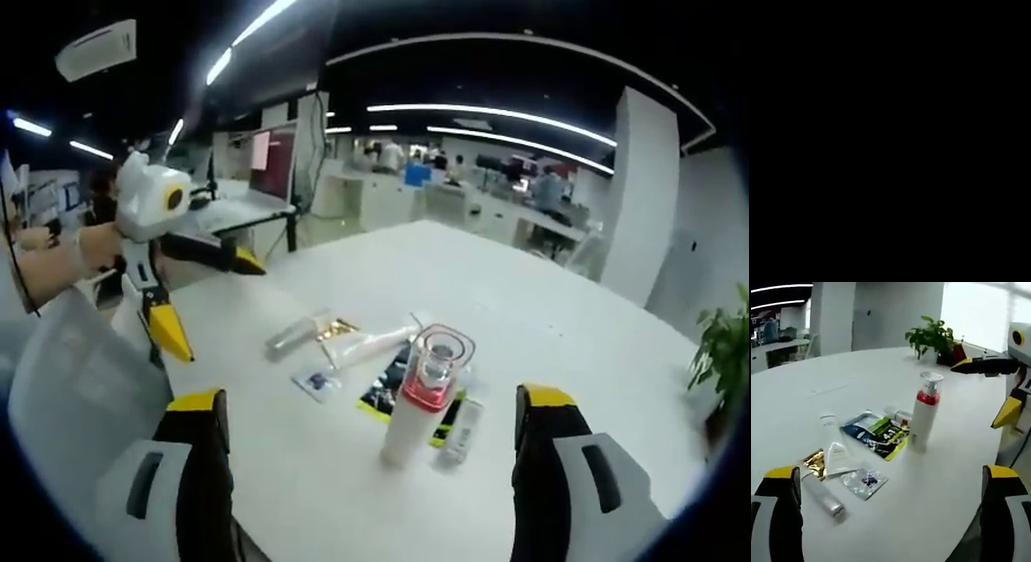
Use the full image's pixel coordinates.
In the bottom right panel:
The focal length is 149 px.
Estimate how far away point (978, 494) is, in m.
0.207
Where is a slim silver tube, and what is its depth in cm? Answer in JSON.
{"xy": [823, 499], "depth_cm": 16.7}
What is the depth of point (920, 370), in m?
0.850
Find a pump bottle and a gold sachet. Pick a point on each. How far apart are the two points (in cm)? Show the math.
Pump bottle: pixel (922, 411), depth ≈ 26.8 cm
Gold sachet: pixel (814, 464), depth ≈ 24.3 cm
Gap across the image ≈ 23.2 cm
Depth gap = 26.8 − 24.3 = 2.5 cm
Straight-line distance = √(gap across the image² + depth gap²) = √(23.2² + 2.5²) = 23.3 cm
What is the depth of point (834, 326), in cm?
248.1
